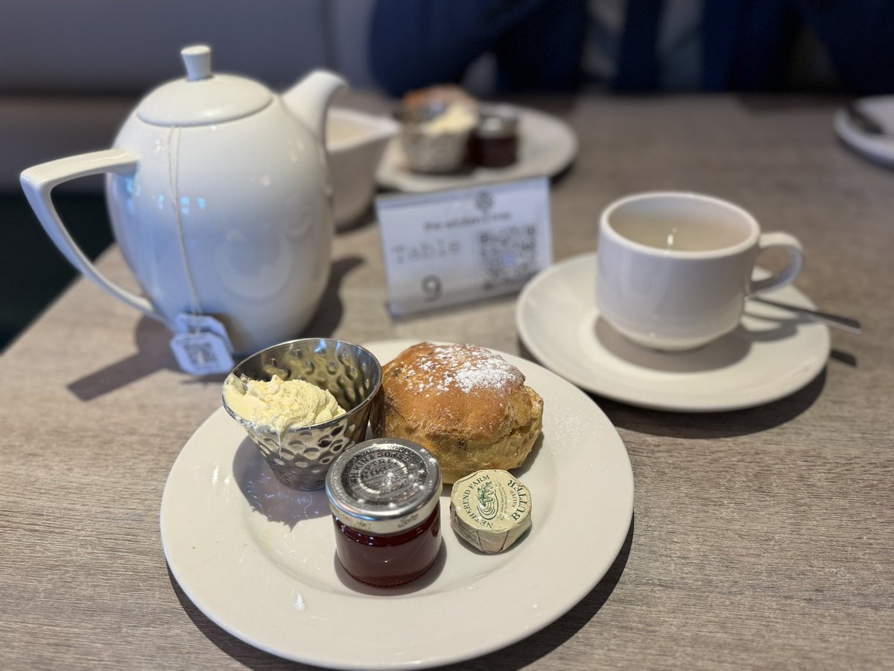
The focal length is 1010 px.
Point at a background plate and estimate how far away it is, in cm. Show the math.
Location: (532, 157)
Edge pixels: (378, 180), (577, 139)
Size in pixels = sqrt((577 - 378)**2 + (180 - 139)**2) = 203 px
Physical size ~ 15.8 cm
Distance from the camera = focal length * physical size / size in pixels = 1010 * 15.8 / 203 = 78.6 cm
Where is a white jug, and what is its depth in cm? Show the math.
Location: (214, 200)
Edge pixels: (45, 162), (327, 265)
Size in pixels = sqrt((327 - 45)**2 + (265 - 162)**2) = 300 px
Physical size ~ 15.3 cm
Distance from the camera = focal length * physical size / size in pixels = 1010 * 15.3 / 300 = 51.5 cm
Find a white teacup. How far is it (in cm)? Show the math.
Location: (682, 267)
Edge pixels: (596, 281), (800, 250)
Size in pixels = sqrt((800 - 596)**2 + (281 - 250)**2) = 206 px
Physical size ~ 10.7 cm
Distance from the camera = focal length * physical size / size in pixels = 1010 * 10.7 / 206 = 52.5 cm
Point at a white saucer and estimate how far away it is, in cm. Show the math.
Location: (661, 374)
Edge pixels: (515, 323), (819, 371)
Size in pixels = sqrt((819 - 515)**2 + (371 - 323)**2) = 308 px
Physical size ~ 16.7 cm
Distance from the camera = focal length * physical size / size in pixels = 1010 * 16.7 / 308 = 54.8 cm
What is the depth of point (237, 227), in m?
0.510
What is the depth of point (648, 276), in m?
0.511
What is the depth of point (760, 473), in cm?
48.3
